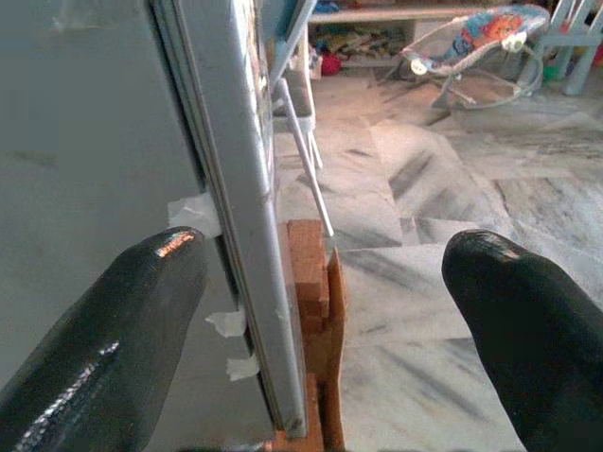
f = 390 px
Depth of point (47,208) from the viewer (inches)? Return JSON. Answer: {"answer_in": 9.2}
Work out whether point (564,199) or point (320,286) is the more distant one. Return JSON. Answer: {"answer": "point (564,199)"}
Which is the closer of the two, point (182,167) or point (490,234)? Return JSON. Answer: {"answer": "point (490,234)"}
